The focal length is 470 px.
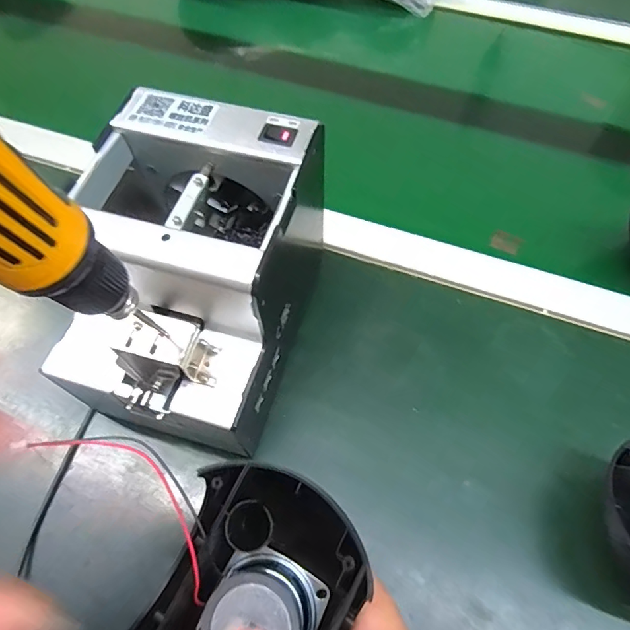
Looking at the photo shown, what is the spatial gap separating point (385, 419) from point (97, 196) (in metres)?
0.24

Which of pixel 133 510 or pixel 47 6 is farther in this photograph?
pixel 47 6

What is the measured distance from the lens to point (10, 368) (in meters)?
0.36

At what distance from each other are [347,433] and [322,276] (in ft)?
0.42

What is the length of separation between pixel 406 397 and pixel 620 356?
17.8cm

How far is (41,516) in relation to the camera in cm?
31.1

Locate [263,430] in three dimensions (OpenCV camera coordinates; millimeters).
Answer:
(-37, 84, 338)

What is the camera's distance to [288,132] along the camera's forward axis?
277 millimetres

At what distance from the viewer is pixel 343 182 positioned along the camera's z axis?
541 millimetres

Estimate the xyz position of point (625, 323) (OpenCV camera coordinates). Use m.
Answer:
(0.255, 0.007, 0.385)

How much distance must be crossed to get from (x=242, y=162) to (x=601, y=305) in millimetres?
315

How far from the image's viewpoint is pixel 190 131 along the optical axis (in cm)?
28.0

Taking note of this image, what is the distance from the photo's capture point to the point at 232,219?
0.33 metres

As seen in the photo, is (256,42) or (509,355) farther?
(256,42)

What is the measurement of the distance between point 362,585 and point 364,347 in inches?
7.95

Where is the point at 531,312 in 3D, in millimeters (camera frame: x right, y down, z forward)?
(181, -2, 392)

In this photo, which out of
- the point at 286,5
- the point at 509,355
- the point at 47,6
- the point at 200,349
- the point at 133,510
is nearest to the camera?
the point at 200,349

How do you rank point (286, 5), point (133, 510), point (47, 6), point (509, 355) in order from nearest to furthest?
point (133, 510), point (509, 355), point (286, 5), point (47, 6)

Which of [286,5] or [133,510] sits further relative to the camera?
[286,5]

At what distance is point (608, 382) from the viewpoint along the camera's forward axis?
0.36 meters

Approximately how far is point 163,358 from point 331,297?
6.43 inches

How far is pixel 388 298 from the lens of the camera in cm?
39.2

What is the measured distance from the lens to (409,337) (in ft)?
1.25
